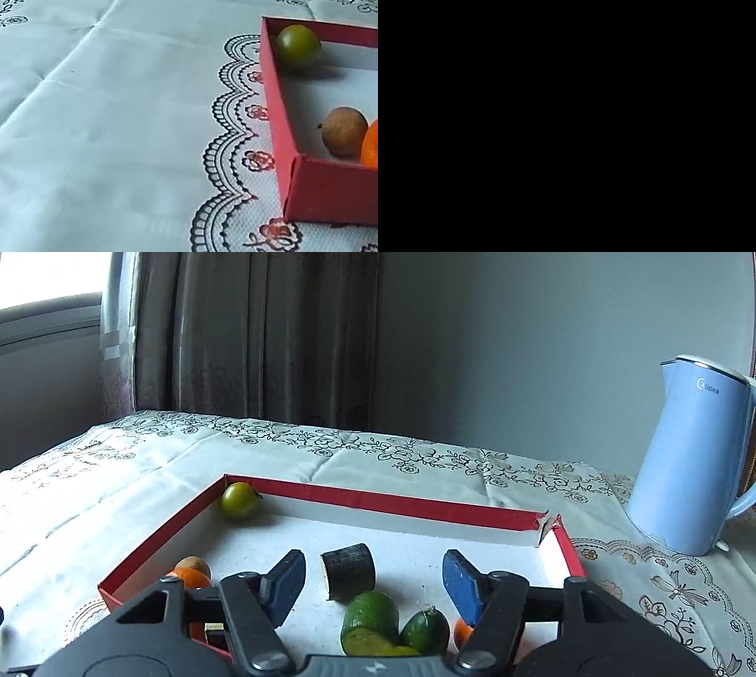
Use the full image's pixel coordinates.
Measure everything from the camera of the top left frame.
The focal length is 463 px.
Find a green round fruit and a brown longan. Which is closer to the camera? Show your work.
Green round fruit: at (297, 45), depth ≈ 30.9 cm
Brown longan: at (345, 130), depth ≈ 23.1 cm
Depths: 23.1 < 30.9
Closer to the camera: brown longan
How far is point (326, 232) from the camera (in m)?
0.20
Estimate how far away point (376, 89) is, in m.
0.31
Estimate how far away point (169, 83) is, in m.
0.30
